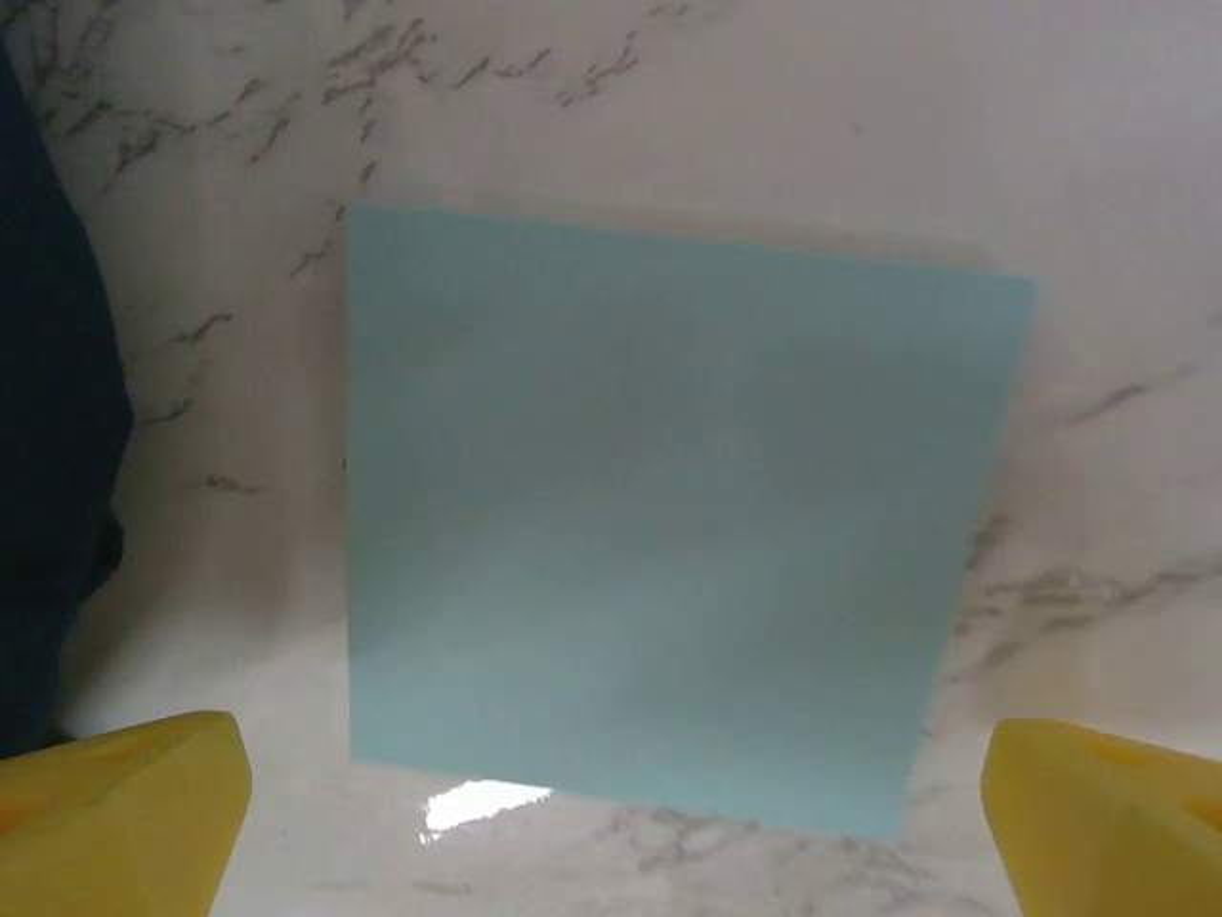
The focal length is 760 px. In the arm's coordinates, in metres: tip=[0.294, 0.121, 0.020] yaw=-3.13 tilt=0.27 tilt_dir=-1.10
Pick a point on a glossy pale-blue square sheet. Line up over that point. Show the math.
Glossy pale-blue square sheet: at (669, 516)
Going straight down, the gripper lands at: (625, 700)
Error right in the picture ~ 0.005 m
Error up in the picture ~ 0.027 m
Picture right, in the arm's axes = (cos(yaw), sin(yaw)) = (cos(-3.13), sin(-3.13)) = (-1.000, -0.012)
Picture up, in the arm's axes = (-sin(yaw), cos(yaw)) = (0.012, -1.000)
Move = error right * picture right + error up * picture up = 0.005 * (-1.000, -0.012) + 0.027 * (0.012, -1.000) = (-0.005, -0.027) m
New position = tip + move = (0.294, 0.121) + (-0.005, -0.027) = (0.289, 0.094) m
Distance to move = sqrt((-0.005)**2 + (-0.027)**2) = 0.027 m
Lined up before moving (within 0.02 m)? 0.027 >= 0.02, so no
